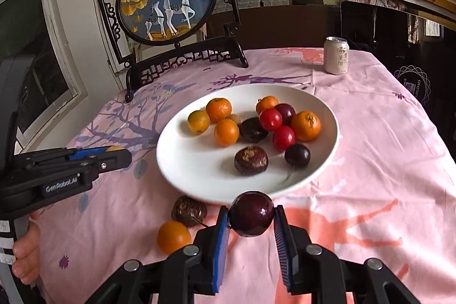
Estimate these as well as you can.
Teleop here, how wide is the plum at (251, 213) so I can set the jaws?
Answer: Approximately 2.6cm.
What's the camera depth reading for the drink can?
Answer: Approximately 39.7cm.
camera to the white plate distance pls
Answer: Approximately 26.5cm.
